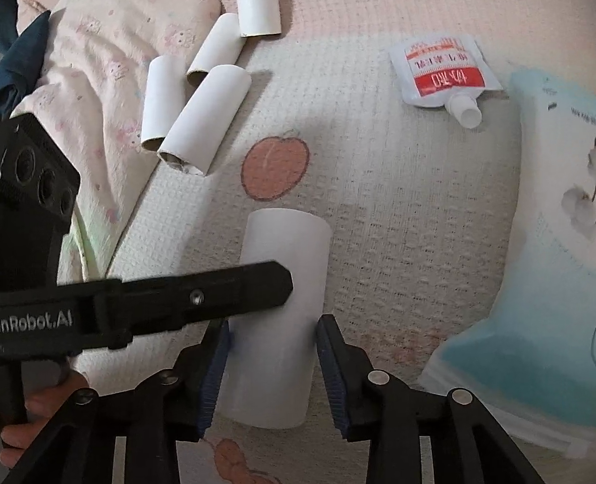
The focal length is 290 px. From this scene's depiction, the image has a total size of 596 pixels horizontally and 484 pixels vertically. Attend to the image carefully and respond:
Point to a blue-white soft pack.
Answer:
(567, 258)

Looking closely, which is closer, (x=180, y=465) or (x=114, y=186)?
(x=180, y=465)

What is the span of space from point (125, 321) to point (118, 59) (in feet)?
1.06

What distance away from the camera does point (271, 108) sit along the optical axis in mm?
216

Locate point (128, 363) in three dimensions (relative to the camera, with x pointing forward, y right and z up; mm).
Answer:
(191, -136, -100)

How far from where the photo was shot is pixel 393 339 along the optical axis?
12.4 centimetres

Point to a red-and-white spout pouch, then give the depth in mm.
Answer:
(440,70), 146 mm

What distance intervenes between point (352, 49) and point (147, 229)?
239mm

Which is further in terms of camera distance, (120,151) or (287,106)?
(120,151)

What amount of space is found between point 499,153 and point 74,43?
449mm

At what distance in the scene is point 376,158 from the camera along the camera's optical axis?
0.16 meters

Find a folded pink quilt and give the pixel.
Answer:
(101,47)

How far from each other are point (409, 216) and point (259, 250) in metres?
0.08

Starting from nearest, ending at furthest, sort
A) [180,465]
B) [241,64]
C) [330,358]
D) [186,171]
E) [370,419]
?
[370,419]
[330,358]
[180,465]
[186,171]
[241,64]

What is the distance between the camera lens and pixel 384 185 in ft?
0.50

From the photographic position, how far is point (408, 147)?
15.3 centimetres

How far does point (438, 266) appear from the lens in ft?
0.41

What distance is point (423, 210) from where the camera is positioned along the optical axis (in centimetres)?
13.9

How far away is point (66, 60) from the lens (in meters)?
0.22

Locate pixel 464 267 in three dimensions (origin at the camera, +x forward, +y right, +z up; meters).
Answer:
(0.120, 0.079, -0.012)
